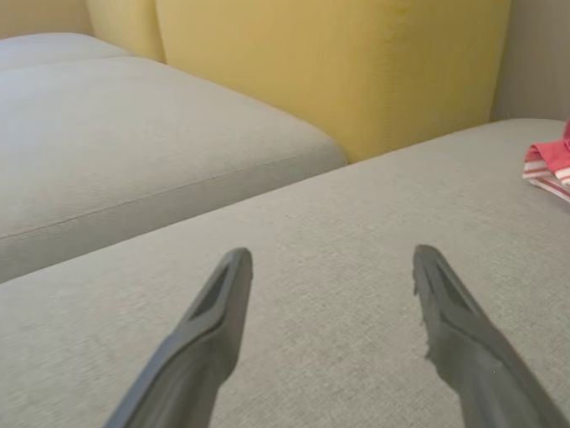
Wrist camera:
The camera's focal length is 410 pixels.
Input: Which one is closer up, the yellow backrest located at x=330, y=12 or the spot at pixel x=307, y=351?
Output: Closer: the spot at pixel x=307, y=351
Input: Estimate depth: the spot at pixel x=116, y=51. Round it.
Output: Maybe 155 cm.
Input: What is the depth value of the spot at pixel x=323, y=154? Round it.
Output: Its depth is about 67 cm.
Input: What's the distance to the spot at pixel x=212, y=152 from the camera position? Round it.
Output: Estimated at 61 cm.
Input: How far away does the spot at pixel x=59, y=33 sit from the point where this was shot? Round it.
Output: About 209 cm from the camera.
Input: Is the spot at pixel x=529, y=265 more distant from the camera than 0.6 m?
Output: no
